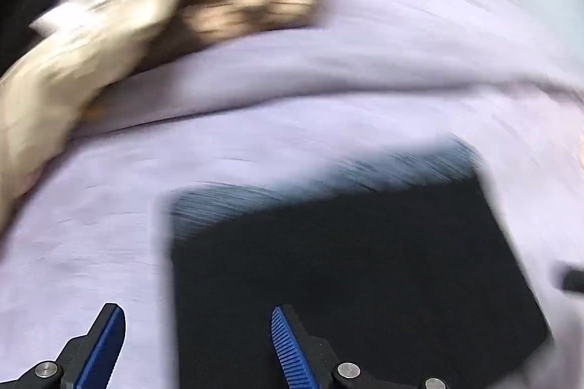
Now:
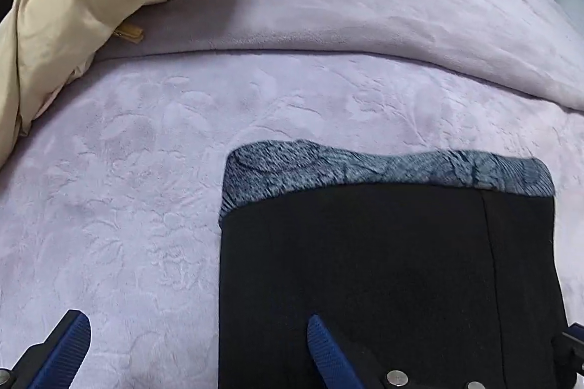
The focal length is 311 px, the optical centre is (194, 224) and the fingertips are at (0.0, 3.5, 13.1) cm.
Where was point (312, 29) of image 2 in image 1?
[241, 86]
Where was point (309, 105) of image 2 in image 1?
[241, 155]
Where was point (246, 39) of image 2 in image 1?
[187, 106]
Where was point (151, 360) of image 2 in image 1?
[130, 380]
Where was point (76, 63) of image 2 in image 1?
[52, 145]
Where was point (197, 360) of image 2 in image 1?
[163, 377]
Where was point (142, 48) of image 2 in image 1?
[105, 125]
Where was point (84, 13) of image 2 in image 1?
[52, 104]
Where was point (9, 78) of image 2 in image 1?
out of view
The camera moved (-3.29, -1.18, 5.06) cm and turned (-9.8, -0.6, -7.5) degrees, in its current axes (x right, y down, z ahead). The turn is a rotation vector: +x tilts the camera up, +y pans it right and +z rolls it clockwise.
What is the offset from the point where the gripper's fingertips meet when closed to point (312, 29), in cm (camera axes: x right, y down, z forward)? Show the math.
Match in image 1: (241, 86)
Lens distortion: too large to triangulate
Depth ≈ 23.1 cm
Right of the camera ≈ 10.9 cm
Down from the camera ≈ -18.1 cm
Offset = (right, down, depth) - fingertips = (10.9, -18.1, 23.1) - (0.0, 3.5, 13.1) = (10.9, -21.6, 10.0) cm
Between the fingers? no
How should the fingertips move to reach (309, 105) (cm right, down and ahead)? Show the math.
Match in image 1: (241, 155)
Lens distortion: too large to triangulate
Depth ≈ 22.6 cm
Right of the camera ≈ 9.3 cm
Down from the camera ≈ -9.6 cm
Offset = (right, down, depth) - fingertips = (9.3, -9.6, 22.6) - (0.0, 3.5, 13.1) = (9.3, -13.1, 9.5) cm
Between the fingers? no
